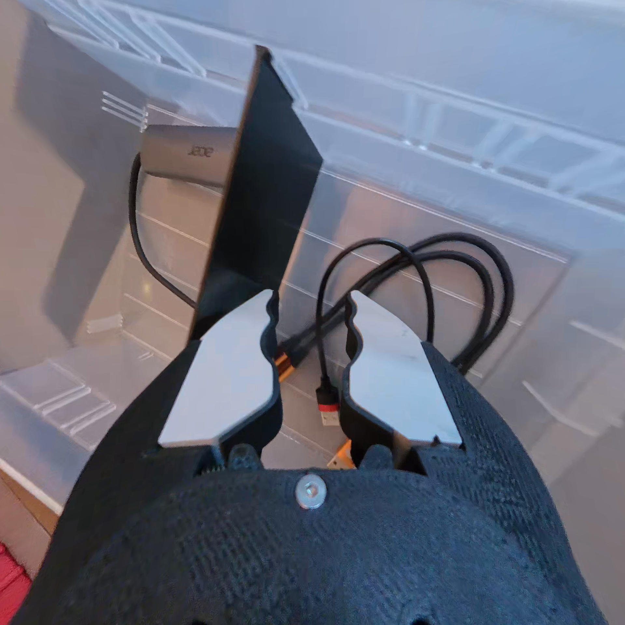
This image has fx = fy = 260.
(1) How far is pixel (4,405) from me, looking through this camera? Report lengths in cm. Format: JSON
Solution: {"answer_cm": 15.4}
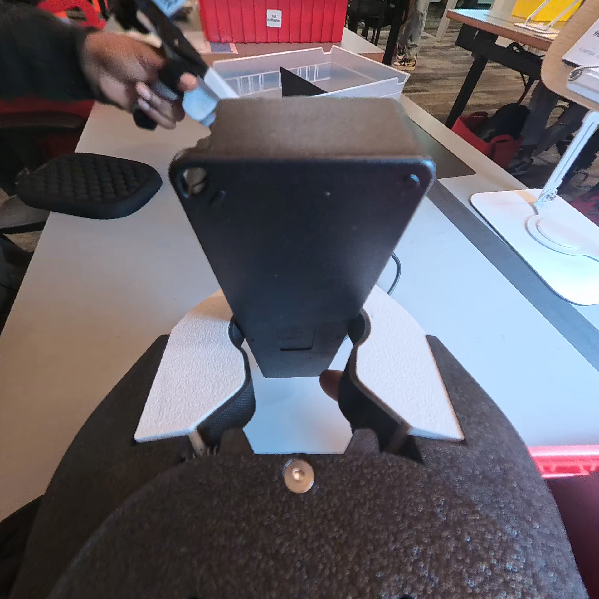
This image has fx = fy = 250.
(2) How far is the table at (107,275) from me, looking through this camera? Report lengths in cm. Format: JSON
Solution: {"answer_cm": 29.3}
